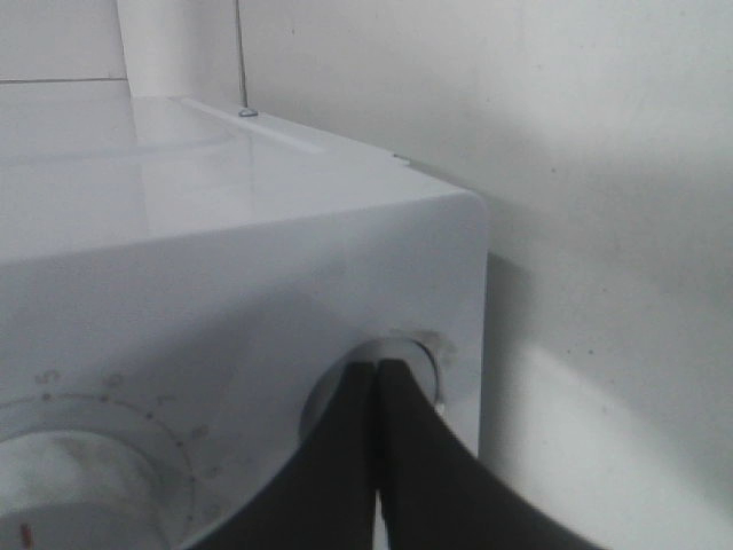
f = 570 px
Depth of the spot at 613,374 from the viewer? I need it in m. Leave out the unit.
0.118
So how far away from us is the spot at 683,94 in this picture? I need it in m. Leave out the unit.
0.099
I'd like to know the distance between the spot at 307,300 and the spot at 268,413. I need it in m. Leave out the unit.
0.023
